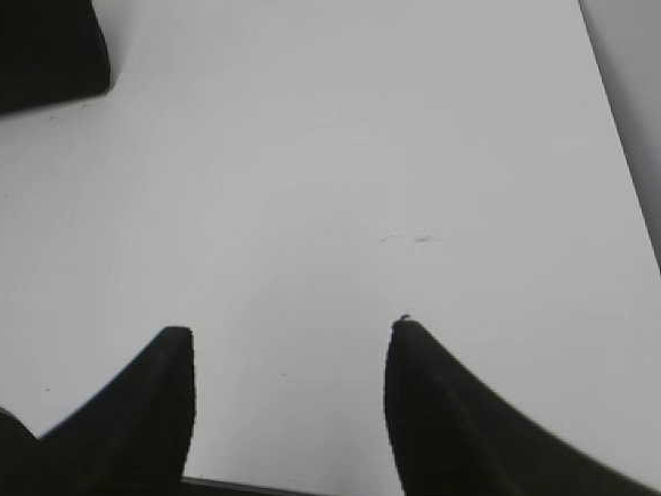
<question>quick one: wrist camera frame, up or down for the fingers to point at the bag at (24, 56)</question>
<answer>Up</answer>
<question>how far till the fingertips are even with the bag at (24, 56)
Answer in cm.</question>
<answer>31.1 centimeters</answer>
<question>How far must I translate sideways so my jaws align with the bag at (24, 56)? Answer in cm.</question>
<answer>17.7 centimeters left</answer>
